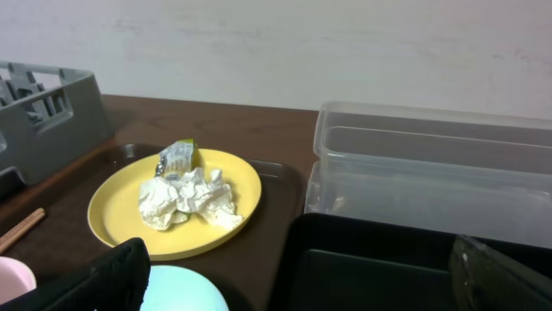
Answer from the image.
How far do the arm's fingertips sit from the plate located at (192,237)?
Options: 46 cm | 88 cm | 13 cm | 25 cm
Answer: 25 cm
